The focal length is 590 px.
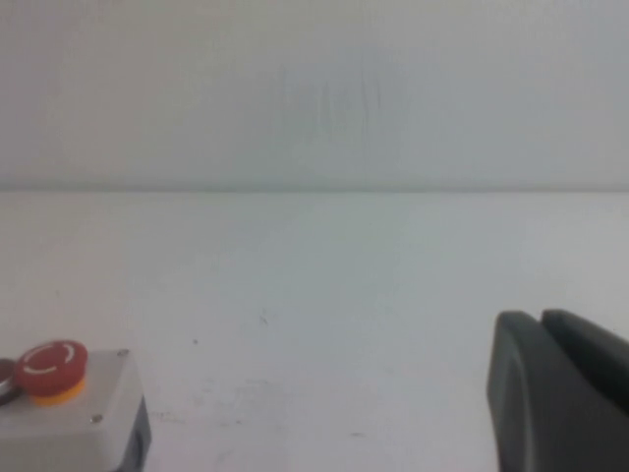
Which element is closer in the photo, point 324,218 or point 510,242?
point 510,242

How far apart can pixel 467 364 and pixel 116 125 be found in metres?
0.547

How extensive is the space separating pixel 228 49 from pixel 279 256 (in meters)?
0.264

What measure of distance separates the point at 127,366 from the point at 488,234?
427 mm

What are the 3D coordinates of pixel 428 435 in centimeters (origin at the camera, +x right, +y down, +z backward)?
(7.7, 12.1, -37.6)

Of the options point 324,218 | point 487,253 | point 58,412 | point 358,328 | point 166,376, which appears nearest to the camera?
point 58,412

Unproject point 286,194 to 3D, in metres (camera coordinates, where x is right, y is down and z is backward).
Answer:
(-0.027, -0.066, -0.807)

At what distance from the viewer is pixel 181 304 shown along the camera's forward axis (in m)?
0.550

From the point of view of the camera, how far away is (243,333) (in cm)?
49.7

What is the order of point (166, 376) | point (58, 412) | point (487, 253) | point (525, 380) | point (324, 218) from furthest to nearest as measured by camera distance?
point (324, 218) > point (487, 253) > point (166, 376) > point (58, 412) > point (525, 380)

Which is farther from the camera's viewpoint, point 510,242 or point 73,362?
point 510,242

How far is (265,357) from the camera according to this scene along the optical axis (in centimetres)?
46.5

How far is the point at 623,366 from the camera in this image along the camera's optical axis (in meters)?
0.081

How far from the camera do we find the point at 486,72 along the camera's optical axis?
701 millimetres

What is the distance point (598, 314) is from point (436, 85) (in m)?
0.344

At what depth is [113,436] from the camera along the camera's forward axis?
1.037 feet

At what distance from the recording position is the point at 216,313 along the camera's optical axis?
1.741 ft

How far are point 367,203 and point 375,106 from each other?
119mm

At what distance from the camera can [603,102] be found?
2.320 feet

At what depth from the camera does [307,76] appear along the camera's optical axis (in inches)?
28.25

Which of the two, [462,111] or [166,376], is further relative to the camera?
[462,111]

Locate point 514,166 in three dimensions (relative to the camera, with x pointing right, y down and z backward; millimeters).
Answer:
(262, -96, -753)

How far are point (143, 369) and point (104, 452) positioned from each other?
0.151 m
